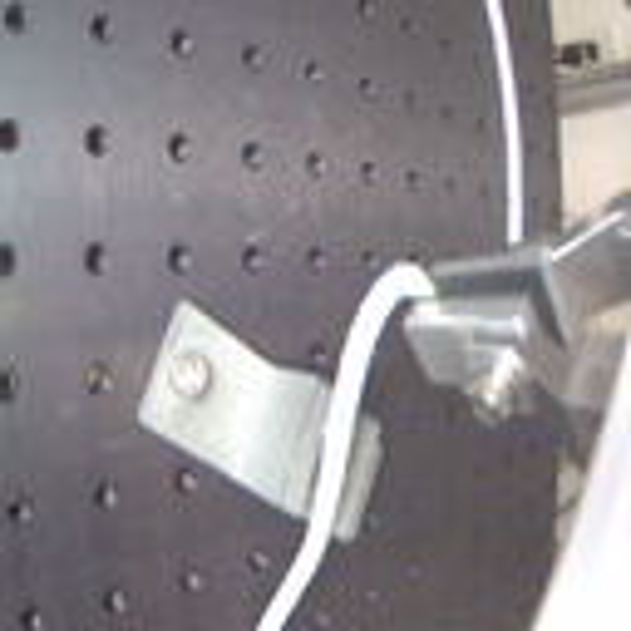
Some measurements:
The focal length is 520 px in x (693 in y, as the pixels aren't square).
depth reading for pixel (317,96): 6.9 in
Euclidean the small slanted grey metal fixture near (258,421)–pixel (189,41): 3.5 in
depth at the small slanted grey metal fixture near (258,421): 6.1 in
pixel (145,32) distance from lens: 5.4 in
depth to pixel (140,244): 5.4 in
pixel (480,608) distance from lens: 9.4 in
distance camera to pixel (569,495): 25.0 in
